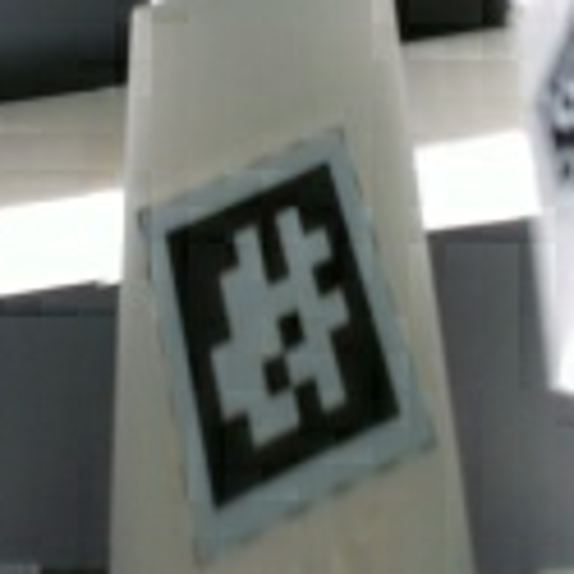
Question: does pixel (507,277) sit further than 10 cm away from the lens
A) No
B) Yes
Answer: B) Yes

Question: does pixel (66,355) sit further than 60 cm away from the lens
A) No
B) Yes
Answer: A) No

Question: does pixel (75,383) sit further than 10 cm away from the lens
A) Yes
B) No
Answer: A) Yes

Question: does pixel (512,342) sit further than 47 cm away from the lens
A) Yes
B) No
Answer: B) No

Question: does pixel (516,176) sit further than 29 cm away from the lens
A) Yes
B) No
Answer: B) No

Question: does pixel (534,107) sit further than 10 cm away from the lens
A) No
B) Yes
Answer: B) Yes

